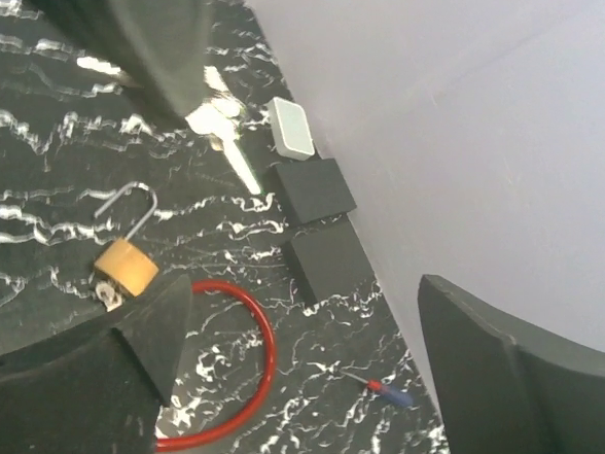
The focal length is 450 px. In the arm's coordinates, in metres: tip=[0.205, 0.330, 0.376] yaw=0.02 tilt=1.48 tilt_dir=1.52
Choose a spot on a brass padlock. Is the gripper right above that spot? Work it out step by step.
Brass padlock: at (122, 263)
Where the gripper would land: (15, 424)
Gap right in the image ≈ 0.047 m
Gap up in the image ≈ 0.162 m
Image right, in the arm's axes = (cos(yaw), sin(yaw)) = (cos(0.02), sin(0.02)) = (1.000, 0.020)
Image up, in the arm's axes = (-sin(yaw), cos(yaw)) = (-0.020, 1.000)
Move = gap right × image right + gap up × image up = 0.047 × (1.000, 0.020) + 0.162 × (-0.020, 1.000) = (0.044, 0.163) m
Goal = tip + move = (0.205, 0.330) + (0.044, 0.163) = (0.249, 0.493) m
Length of the move = √(0.044² + 0.163²) = 0.169 m
Lined up (within 0.02 m)? 0.169 ≥ 0.02, so no
